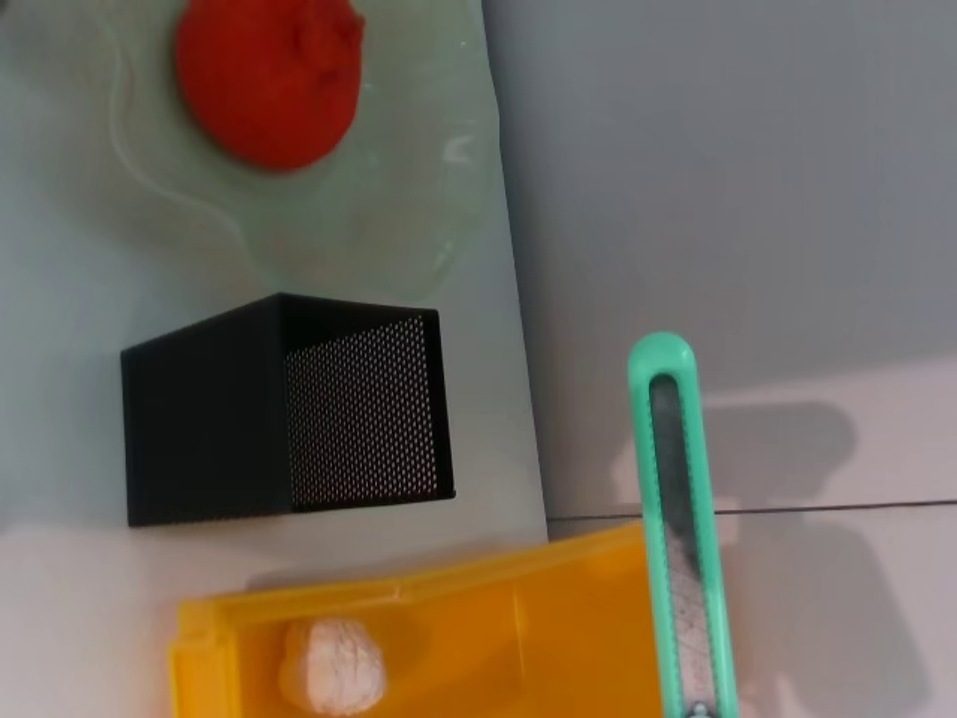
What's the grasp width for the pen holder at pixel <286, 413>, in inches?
I'd put it at 2.7 in.

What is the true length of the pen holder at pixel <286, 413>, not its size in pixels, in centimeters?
Probably 12.7 cm.

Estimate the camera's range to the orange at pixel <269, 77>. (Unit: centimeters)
Close to 37.3 cm.

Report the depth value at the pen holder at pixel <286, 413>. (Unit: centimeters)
Its depth is about 28.6 cm.

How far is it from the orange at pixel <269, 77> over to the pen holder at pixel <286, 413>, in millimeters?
Best guess: 161 mm.

